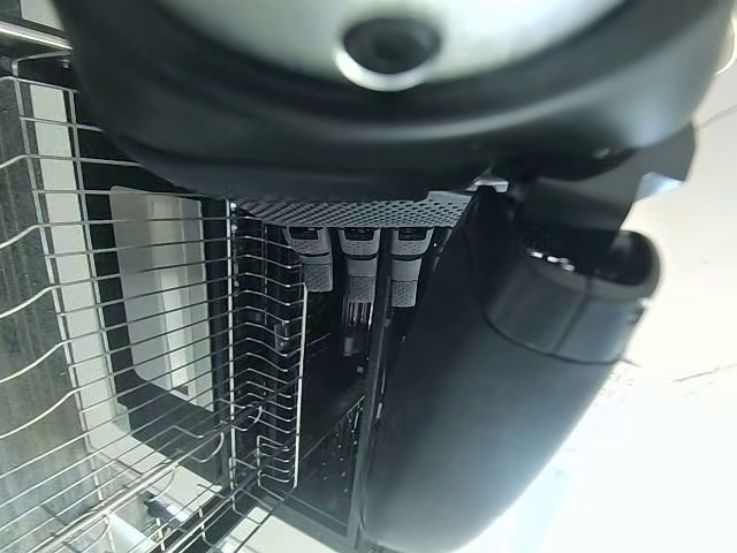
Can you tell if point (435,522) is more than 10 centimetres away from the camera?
No

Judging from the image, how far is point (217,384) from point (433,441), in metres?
0.467 metres

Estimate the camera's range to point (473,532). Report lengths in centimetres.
7.9 centimetres

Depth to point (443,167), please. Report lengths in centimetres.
5.2 centimetres

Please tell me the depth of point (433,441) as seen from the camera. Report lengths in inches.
2.6 inches

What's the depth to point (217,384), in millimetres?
461 millimetres

